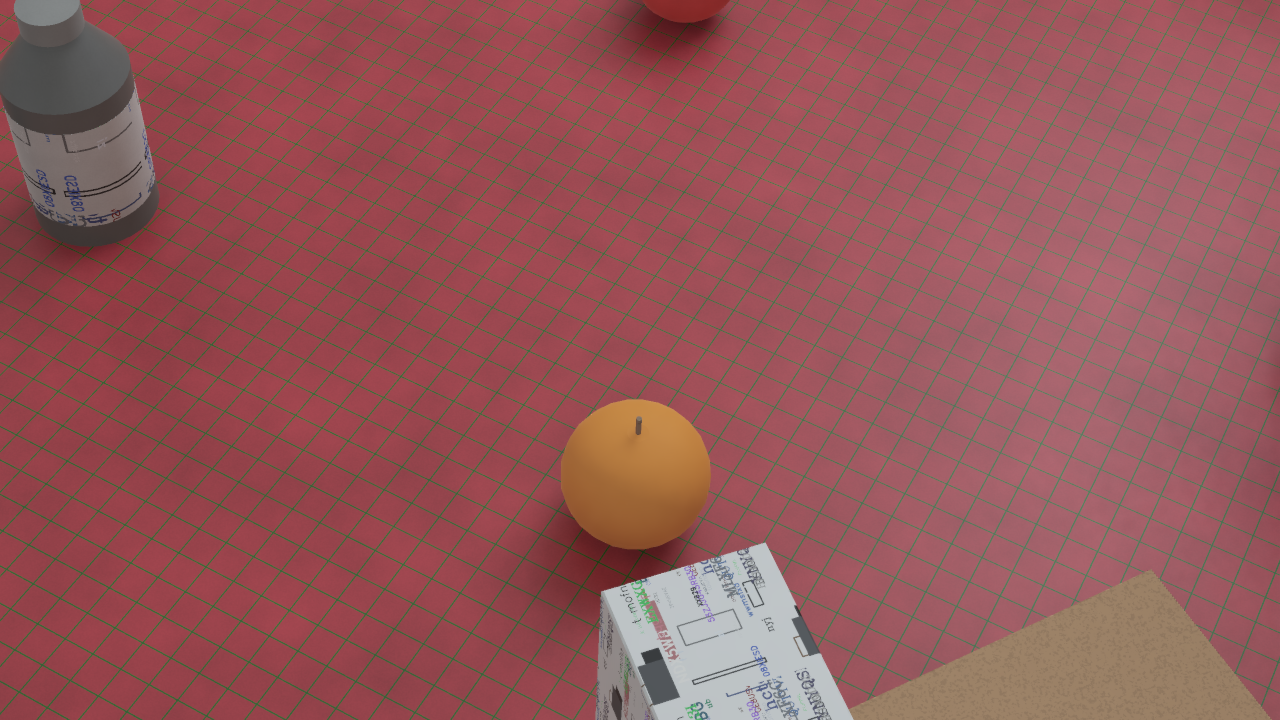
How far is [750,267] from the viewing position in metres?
0.990

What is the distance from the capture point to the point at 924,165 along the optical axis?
3.419 ft

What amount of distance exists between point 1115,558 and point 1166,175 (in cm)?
25.8

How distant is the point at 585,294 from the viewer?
3.196 feet

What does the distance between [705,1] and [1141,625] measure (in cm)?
44.0

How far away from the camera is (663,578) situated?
2.205ft

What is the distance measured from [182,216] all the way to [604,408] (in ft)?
0.908

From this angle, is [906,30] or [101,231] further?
[906,30]

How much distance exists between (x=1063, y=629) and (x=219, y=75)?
55.1 cm

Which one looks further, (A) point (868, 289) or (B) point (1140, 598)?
(A) point (868, 289)

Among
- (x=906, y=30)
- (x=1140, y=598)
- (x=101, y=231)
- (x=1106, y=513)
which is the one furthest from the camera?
(x=906, y=30)

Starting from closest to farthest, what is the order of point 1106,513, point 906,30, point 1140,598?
point 1140,598 < point 1106,513 < point 906,30

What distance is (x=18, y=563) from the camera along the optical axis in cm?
86.0

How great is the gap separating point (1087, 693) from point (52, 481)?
0.473 m

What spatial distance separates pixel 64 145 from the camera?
926 millimetres

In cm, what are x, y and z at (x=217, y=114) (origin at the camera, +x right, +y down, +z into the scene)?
(-22.9, -13.3, 104.5)

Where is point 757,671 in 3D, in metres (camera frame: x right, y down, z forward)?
(0.040, 0.105, 0.650)

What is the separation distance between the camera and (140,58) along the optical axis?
107.1 cm

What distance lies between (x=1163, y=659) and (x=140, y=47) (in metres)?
0.641

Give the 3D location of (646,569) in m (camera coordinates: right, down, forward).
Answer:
(0.003, 0.095, 0.871)

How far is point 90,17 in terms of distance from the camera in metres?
1.091

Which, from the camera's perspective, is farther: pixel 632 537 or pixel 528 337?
pixel 528 337

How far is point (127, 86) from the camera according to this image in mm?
930
